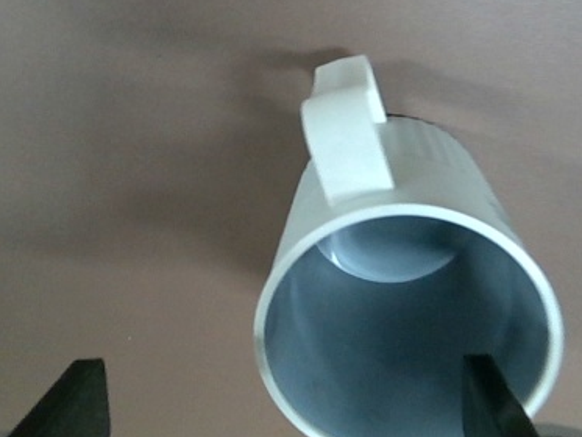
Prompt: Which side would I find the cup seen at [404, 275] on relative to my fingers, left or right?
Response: Should be right.

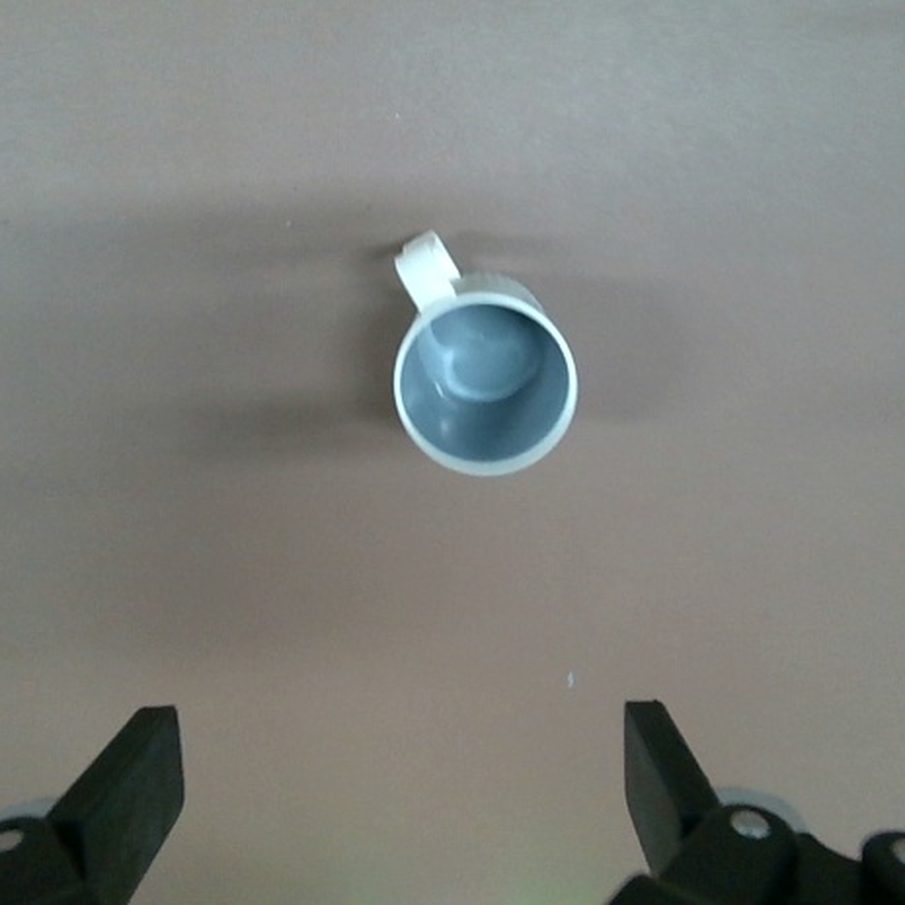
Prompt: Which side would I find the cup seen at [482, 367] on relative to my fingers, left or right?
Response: Should be right.

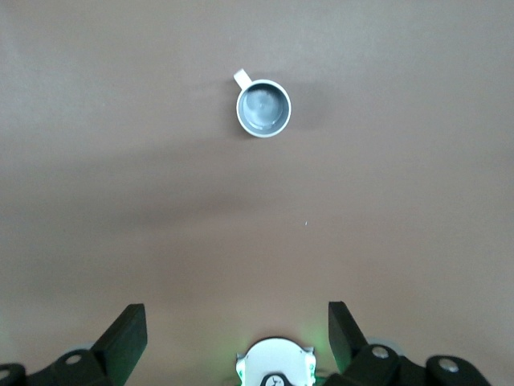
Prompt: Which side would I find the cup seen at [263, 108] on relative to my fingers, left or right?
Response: Should be right.

